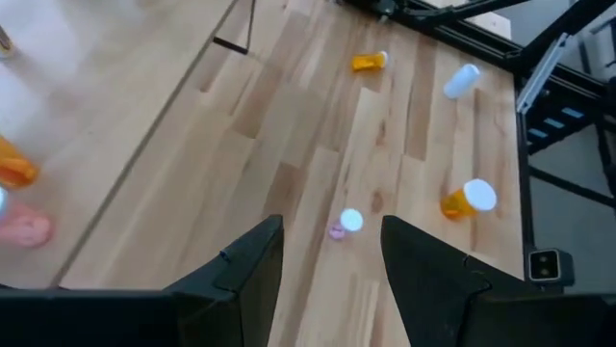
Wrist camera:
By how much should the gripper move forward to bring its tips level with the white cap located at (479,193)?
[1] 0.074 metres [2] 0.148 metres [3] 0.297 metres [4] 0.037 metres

[3] 0.297 metres

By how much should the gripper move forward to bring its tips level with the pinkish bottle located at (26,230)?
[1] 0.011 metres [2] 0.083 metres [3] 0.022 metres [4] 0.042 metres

[2] 0.083 metres

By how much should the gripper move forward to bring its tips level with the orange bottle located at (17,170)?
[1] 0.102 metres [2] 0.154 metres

[1] 0.102 metres

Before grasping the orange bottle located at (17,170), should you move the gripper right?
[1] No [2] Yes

[1] No

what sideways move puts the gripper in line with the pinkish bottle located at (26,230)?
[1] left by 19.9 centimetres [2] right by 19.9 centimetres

[1] left by 19.9 centimetres

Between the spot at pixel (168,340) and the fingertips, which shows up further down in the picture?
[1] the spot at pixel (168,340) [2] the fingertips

[1] the spot at pixel (168,340)

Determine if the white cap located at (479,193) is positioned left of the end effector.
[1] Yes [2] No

[2] No

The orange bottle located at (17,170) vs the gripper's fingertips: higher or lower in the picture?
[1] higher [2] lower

[1] higher

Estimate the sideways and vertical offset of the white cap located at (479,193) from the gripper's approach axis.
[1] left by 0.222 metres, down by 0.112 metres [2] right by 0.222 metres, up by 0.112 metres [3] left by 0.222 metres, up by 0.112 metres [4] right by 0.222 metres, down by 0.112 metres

[4] right by 0.222 metres, down by 0.112 metres

